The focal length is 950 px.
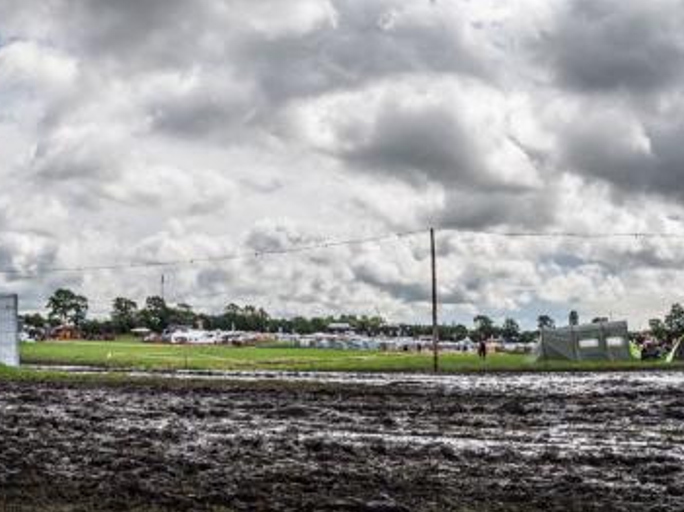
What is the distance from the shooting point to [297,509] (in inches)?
232

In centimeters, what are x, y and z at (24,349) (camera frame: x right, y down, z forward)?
(-1477, 436, 4223)

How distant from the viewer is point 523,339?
232ft

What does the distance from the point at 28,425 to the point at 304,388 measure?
325 inches

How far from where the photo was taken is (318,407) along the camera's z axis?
13728mm

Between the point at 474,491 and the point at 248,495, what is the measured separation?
1.58 metres

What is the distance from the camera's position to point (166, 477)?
274 inches

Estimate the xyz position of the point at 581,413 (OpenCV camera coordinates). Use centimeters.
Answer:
(309, 213, 1316)

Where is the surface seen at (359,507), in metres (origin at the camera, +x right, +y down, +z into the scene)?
(0.09, 1.60, 6.01)

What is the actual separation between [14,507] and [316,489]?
2.11m

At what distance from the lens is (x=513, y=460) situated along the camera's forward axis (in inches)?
330

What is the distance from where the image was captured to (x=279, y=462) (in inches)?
314

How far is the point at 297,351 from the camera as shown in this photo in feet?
169

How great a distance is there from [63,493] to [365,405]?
8319 mm

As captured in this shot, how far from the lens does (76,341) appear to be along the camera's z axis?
217 ft

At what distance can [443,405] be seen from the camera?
14391mm
